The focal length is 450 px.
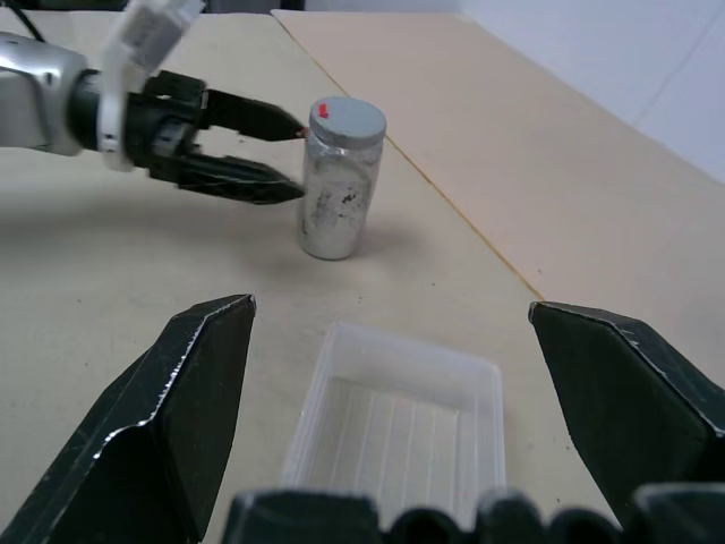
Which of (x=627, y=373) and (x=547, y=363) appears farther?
(x=547, y=363)

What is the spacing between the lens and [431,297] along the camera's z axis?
0.333 m

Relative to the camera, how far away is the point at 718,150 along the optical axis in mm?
544

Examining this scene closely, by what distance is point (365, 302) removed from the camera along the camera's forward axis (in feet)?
1.046

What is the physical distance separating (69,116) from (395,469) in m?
0.276

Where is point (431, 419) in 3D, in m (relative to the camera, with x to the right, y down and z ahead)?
(0.044, 0.089, 0.267)

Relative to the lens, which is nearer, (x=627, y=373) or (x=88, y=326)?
(x=627, y=373)

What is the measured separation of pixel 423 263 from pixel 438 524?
312mm

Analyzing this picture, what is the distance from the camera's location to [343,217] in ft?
1.028

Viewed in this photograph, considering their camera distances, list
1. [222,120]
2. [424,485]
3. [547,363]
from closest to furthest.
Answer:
[547,363] < [424,485] < [222,120]

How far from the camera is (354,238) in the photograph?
0.334m

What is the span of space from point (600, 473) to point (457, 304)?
25.9 centimetres

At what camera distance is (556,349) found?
3.62 inches

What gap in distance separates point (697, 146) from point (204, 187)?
2.002ft

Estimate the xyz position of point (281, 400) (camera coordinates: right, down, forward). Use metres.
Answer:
(-0.044, 0.074, 0.256)

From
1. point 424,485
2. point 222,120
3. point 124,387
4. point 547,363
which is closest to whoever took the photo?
point 124,387

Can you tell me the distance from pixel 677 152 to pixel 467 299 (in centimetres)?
45.3

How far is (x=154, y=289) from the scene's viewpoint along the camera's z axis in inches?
11.48

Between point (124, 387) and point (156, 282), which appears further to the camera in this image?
point (156, 282)

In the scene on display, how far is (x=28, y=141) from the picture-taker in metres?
0.264

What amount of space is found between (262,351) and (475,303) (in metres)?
0.163

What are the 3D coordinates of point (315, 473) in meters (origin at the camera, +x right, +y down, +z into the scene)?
(-0.022, 0.106, 0.234)

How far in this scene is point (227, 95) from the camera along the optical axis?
1.017 ft
